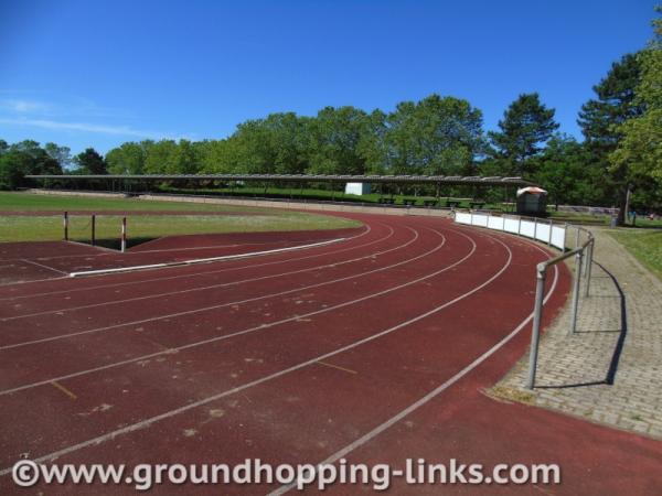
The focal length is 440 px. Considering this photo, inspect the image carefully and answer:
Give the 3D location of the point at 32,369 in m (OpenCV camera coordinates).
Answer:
(-4.00, 1.63, 5.94)

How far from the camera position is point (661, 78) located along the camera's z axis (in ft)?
87.4

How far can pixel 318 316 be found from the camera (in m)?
8.95

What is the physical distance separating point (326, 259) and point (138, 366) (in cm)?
1103

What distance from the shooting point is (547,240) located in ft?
78.4

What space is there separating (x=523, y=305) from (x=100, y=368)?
8.95 meters

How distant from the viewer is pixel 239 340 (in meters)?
7.40

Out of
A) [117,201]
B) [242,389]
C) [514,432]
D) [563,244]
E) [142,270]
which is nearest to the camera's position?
[514,432]

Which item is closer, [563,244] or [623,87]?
[563,244]

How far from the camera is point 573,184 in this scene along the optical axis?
2677 inches

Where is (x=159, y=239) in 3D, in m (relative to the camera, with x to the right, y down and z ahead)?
(-8.11, -0.39, 20.98)

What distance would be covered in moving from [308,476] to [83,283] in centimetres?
992

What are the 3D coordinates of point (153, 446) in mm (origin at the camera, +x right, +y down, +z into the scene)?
(-1682, 1892, 4215)

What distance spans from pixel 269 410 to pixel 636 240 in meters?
29.6

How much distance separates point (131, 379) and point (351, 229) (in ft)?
85.6

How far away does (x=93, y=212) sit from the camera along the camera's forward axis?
40469 mm

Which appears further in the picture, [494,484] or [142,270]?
[142,270]

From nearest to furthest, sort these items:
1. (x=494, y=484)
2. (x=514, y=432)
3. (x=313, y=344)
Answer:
(x=494, y=484)
(x=514, y=432)
(x=313, y=344)

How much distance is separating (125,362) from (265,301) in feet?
13.3

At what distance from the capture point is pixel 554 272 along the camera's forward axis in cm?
1548

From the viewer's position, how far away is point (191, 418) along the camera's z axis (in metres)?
4.79

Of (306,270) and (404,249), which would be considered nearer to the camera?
(306,270)

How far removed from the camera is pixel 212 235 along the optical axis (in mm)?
23672
